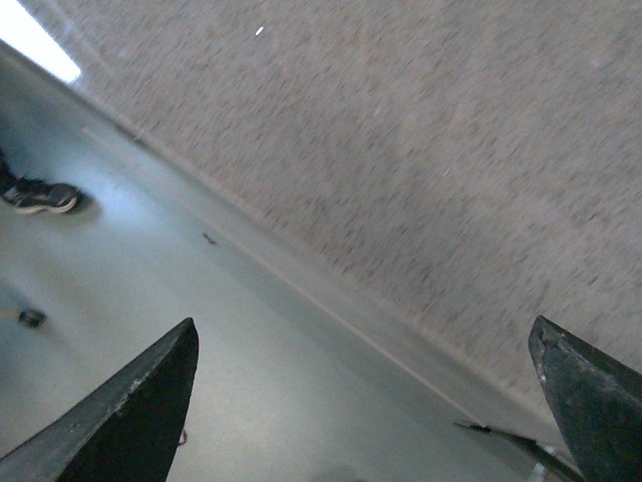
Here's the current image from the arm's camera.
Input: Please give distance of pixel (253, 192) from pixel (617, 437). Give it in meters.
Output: 0.205 meters.
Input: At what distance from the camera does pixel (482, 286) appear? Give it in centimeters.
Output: 20.1 centimeters.
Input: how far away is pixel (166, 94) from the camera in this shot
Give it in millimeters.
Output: 278 millimeters.
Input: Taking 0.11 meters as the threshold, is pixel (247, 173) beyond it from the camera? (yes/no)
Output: Yes.
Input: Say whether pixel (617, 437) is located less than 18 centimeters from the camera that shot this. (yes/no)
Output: Yes.
